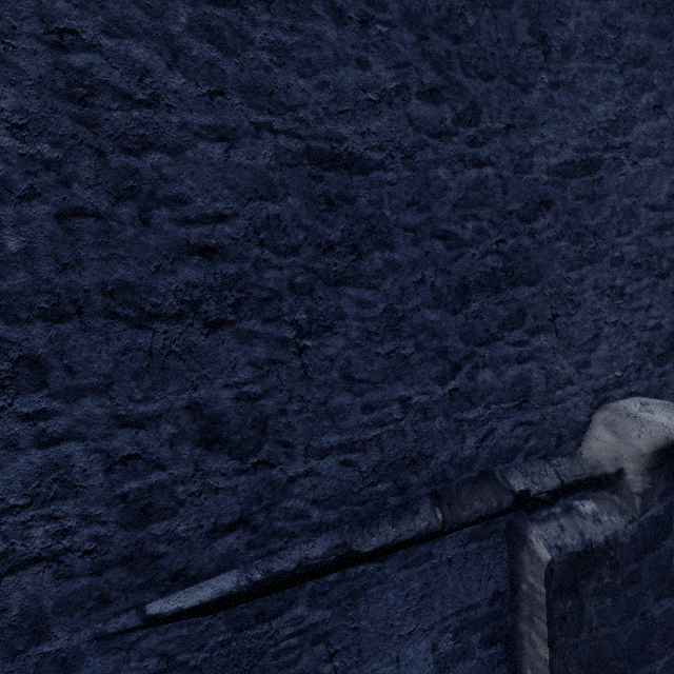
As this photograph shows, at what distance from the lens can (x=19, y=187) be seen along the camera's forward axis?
143 cm

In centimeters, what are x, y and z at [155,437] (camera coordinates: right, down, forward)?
(-89, 49, 165)

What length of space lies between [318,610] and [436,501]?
0.96 meters

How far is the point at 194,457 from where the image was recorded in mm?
1714

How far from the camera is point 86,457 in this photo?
1553mm

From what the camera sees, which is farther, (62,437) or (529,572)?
(529,572)

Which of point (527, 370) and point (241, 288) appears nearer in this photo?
point (241, 288)

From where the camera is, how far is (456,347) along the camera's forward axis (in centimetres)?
225

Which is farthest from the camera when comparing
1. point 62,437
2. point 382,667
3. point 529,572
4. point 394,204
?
point 529,572

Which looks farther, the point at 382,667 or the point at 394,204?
the point at 382,667

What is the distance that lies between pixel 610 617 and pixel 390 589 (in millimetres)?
1627

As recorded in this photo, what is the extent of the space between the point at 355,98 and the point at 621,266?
2.32 m

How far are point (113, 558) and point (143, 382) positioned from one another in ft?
2.82

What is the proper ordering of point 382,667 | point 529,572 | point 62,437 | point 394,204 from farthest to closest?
point 529,572 → point 382,667 → point 394,204 → point 62,437

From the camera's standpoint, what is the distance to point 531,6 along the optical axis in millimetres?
2256

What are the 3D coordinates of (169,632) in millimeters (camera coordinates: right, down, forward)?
(-862, 1515, 1729)

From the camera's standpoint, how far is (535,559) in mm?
2291

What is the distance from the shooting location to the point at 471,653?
98.9 inches

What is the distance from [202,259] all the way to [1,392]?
1012mm

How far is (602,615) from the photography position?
236 cm

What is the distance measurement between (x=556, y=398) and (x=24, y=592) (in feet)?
10.7

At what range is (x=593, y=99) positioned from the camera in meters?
2.42

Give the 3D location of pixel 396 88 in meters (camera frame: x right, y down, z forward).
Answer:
(0.36, -1.48, 2.01)
